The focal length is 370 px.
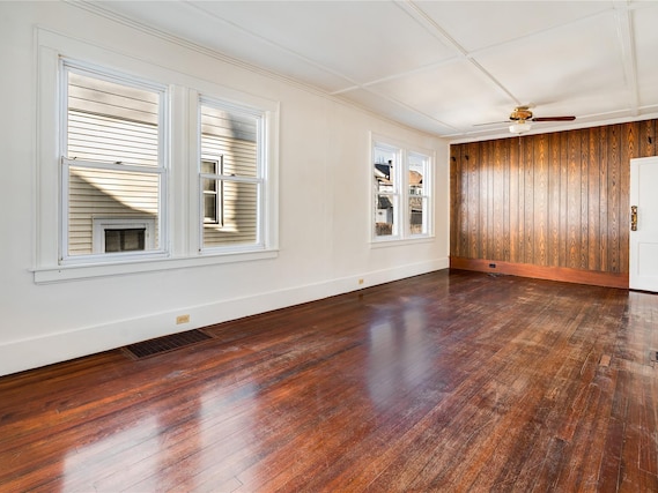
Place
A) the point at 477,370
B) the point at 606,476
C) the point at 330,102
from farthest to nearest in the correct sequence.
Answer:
the point at 330,102
the point at 477,370
the point at 606,476

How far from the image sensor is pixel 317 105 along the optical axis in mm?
4921

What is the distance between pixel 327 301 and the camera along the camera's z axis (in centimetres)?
497

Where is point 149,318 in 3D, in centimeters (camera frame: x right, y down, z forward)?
(-162, 65, 345)

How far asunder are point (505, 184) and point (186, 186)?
605 centimetres

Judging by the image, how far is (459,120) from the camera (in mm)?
6137

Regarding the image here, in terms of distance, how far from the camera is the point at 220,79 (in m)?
3.89

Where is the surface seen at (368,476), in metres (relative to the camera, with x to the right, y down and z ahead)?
(0.18, 1.02, 1.65)

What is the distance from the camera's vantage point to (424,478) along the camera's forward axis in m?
1.62

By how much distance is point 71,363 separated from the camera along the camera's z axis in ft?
9.67

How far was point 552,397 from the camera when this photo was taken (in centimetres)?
231

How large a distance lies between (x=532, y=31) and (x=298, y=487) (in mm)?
3846

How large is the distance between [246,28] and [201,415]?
312 cm

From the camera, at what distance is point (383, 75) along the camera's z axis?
4293 mm

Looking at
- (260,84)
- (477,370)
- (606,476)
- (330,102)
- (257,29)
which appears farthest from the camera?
(330,102)

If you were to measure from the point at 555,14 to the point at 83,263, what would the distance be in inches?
169

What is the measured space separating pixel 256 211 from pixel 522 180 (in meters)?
5.29

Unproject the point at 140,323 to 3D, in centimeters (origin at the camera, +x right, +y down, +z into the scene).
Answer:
(-167, 69, 339)

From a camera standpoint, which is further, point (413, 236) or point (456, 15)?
point (413, 236)

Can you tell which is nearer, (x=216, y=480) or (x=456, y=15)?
(x=216, y=480)

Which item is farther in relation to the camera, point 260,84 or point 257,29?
point 260,84

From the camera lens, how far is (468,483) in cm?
158

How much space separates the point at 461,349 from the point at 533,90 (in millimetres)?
3510
